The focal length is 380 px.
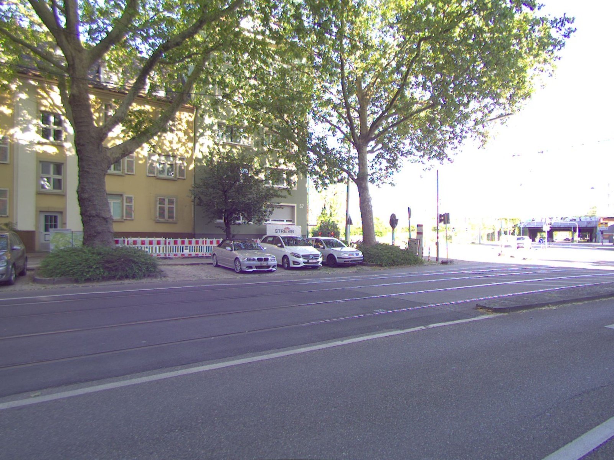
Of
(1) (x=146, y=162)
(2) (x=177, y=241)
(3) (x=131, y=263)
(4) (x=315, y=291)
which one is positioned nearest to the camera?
(4) (x=315, y=291)

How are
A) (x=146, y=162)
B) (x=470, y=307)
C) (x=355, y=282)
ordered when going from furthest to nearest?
(x=146, y=162) > (x=355, y=282) > (x=470, y=307)

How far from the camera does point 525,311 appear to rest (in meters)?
7.28

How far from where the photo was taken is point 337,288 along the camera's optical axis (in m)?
9.68

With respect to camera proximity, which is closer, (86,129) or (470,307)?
(470,307)

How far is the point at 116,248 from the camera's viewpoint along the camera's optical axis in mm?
13383

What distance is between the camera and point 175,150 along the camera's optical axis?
26.8m

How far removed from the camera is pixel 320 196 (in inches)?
2544

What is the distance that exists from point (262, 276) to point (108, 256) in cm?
525

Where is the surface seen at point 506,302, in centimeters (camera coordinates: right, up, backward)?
(395, -138, -757)

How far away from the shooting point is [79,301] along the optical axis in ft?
25.1

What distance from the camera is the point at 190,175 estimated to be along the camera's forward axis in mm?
27385

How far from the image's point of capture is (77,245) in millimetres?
13171

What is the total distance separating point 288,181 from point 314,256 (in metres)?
9.77

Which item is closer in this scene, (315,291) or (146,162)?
(315,291)

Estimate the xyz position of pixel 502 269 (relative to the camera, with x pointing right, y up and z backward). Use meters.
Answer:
(8.17, -1.58, -16.00)

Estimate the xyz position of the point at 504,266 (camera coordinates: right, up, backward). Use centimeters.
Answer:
(880, -159, -1705)

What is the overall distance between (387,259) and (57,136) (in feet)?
76.6

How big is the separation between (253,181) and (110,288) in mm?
18845

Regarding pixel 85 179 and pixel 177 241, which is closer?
pixel 85 179

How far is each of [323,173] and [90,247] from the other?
1116 cm

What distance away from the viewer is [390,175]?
25676 mm

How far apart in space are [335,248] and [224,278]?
7.82 m
